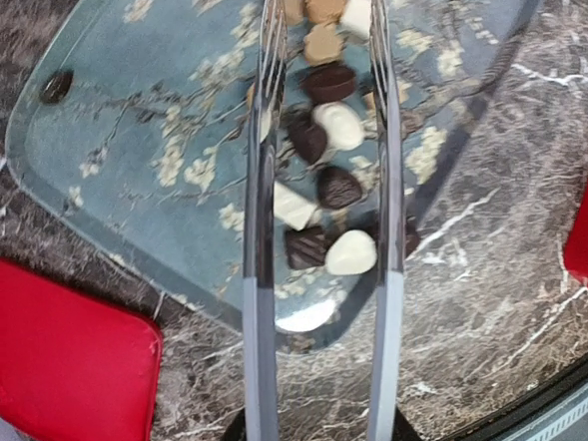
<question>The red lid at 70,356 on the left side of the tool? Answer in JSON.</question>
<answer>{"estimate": true}</answer>
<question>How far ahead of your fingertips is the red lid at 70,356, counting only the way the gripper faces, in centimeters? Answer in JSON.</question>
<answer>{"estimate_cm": 10.5}</answer>
